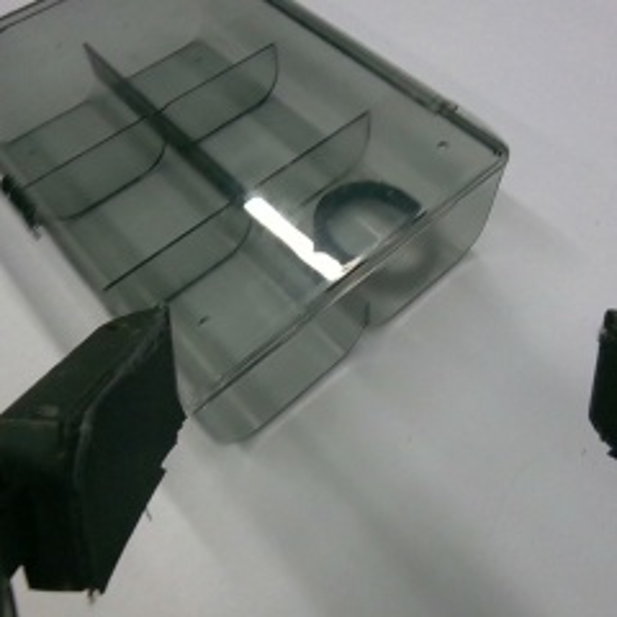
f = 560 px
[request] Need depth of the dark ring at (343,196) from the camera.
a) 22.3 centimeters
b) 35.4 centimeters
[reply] a
